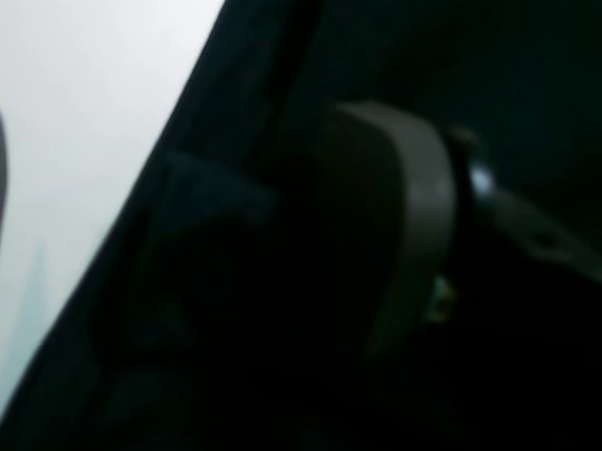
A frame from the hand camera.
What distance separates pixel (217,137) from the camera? 5 in.
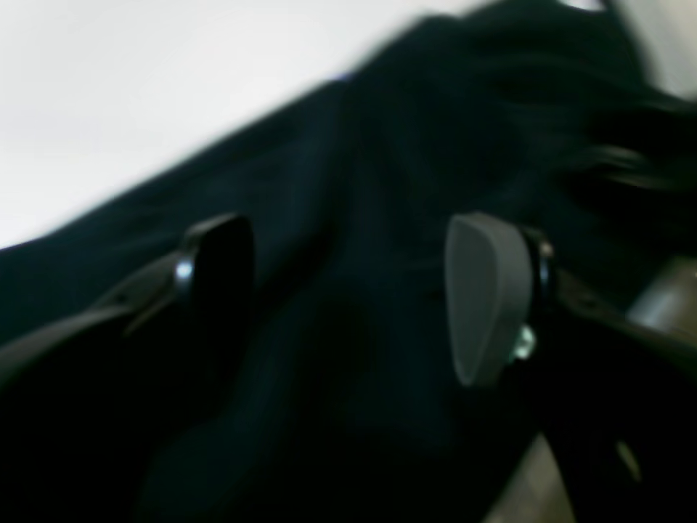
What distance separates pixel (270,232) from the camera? 7 in.
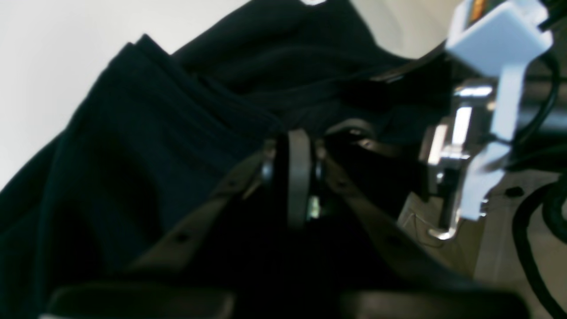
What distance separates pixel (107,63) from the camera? 6 in.
